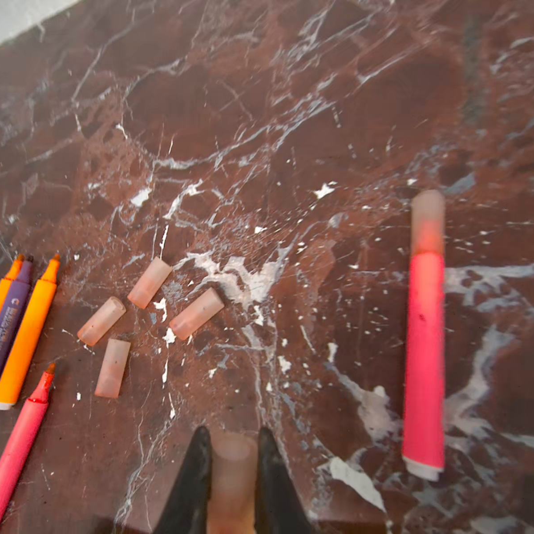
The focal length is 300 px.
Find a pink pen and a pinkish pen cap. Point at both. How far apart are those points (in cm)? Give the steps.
Pink pen: pixel (425, 338), depth ~ 14.4 cm
Pinkish pen cap: pixel (158, 271), depth ~ 22.1 cm
Gap in the image plane ~ 14.9 cm
Depth gap = 22.1 - 14.4 = 7.7 cm
Total distance = sqrt(gap in the image plane**2 + depth gap**2) = sqrt(14.9**2 + 7.7**2) = 16.8 cm
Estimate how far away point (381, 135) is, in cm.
20.3
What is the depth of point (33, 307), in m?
0.253
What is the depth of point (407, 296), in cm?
16.6
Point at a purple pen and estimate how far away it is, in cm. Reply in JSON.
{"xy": [4, 332], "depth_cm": 26.1}
